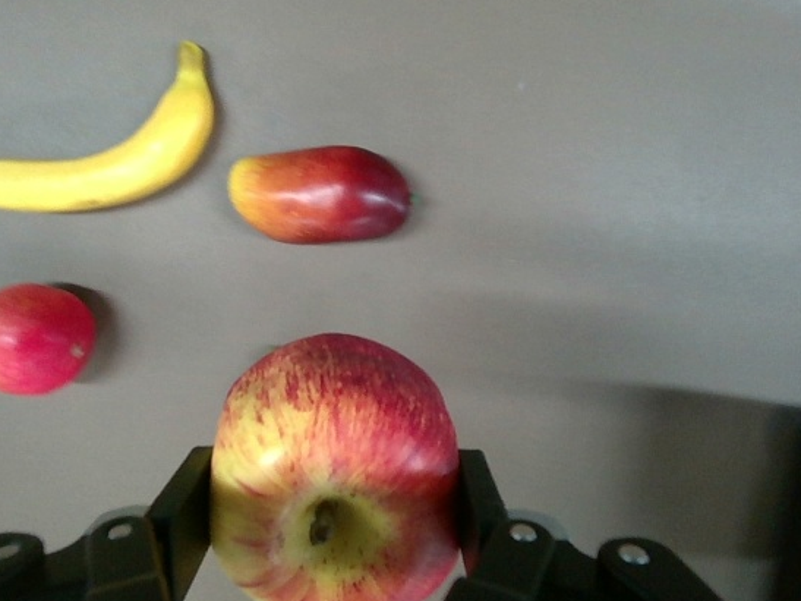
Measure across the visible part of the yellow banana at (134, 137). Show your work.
Actual size ≈ 16.0 cm
Edge pixels: (9, 209), (211, 93)
Apparent size = √((211 - 9)² + (209 - 93)²) = 233 px
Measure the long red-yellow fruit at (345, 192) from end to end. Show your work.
Actual size ≈ 11.6 cm
Edge pixels: (231, 202), (408, 188)
Apparent size = √((408 - 231)² + (202 - 188)²) = 178 px
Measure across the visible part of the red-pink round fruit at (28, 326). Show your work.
Actual size ≈ 7.5 cm
Edge pixels: (28, 283), (28, 395)
Apparent size = 395 - 283 = 112 px
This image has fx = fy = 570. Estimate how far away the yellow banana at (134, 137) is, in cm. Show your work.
Depth = focal length × actual size / apparent size = 570 × 16.0 / 233 = 39.1 cm
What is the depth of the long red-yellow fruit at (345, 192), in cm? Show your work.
Depth = focal length × actual size / apparent size = 570 × 11.6 / 178 = 37.1 cm
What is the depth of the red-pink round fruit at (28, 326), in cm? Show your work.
Depth = focal length × actual size / apparent size = 570 × 7.5 / 112 = 38.2 cm
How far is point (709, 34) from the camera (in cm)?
39.2
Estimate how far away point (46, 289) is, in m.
0.390
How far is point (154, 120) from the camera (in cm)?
37.8
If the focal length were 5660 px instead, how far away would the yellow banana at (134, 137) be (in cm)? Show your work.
Depth = focal length × actual size / apparent size = 5660 × 16.0 / 233 = 388.7 cm
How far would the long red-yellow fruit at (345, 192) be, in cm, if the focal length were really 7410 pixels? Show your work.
Depth = focal length × actual size / apparent size = 7410 × 11.6 / 178 = 482.9 cm
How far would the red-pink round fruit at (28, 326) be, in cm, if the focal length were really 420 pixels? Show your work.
Depth = focal length × actual size / apparent size = 420 × 7.5 / 112 = 28.1 cm
